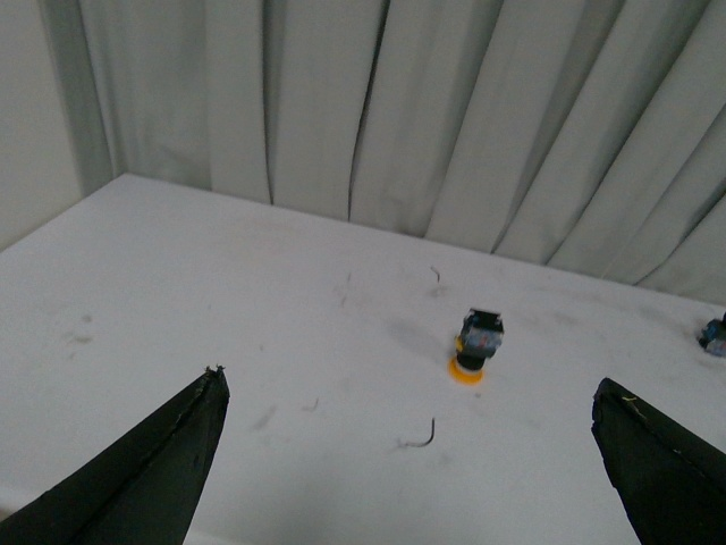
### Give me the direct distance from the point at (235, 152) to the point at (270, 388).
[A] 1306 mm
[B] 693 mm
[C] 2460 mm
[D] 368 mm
D

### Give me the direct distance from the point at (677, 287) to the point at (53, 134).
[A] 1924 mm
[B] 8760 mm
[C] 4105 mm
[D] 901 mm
D

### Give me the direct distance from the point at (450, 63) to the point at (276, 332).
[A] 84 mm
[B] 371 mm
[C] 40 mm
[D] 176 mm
B

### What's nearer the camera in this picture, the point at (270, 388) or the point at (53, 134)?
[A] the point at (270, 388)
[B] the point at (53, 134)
A

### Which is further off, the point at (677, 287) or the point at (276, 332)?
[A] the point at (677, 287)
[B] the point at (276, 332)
A

